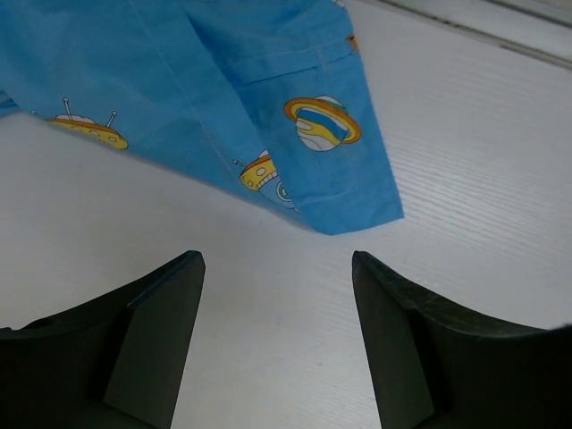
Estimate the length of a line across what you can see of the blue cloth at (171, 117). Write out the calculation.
Real size ~ 21.8 cm
Endpoints: (37, 117), (374, 117)
Size in the image = 374 - 37 = 337 px
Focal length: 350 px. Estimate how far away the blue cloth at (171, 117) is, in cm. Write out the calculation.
Depth = focal length * real size / size in the image = 350 * 21.8 / 337 = 22.6 cm
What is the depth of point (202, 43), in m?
0.223
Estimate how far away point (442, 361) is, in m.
0.063
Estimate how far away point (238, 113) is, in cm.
20.8
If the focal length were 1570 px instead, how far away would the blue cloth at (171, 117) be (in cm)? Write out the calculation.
Depth = focal length * real size / size in the image = 1570 * 21.8 / 337 = 101.6 cm
